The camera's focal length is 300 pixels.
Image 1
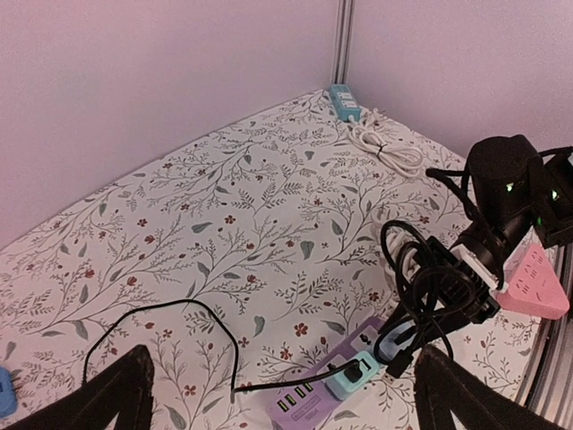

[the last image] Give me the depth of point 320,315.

Point 320,315 sits about 0.354 m away.

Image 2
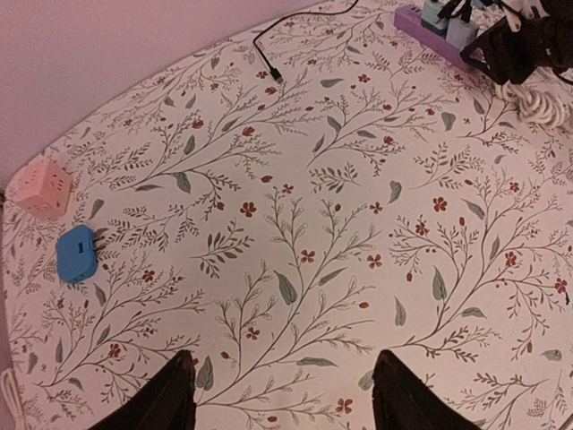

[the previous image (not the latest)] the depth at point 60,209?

Around 0.457 m.

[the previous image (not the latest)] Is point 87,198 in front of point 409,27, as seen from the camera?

Yes

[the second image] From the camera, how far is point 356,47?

It's roughly 0.409 m from the lens.

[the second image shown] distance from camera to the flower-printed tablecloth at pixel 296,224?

Somewhere near 0.298 m.

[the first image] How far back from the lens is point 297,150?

Approximately 0.590 m.

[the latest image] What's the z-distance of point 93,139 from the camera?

0.407 m or so.

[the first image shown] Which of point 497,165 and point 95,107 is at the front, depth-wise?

Point 497,165, by the look of it.

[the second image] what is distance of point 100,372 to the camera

0.254 m.

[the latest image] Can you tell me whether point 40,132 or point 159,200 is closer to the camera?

Point 159,200.

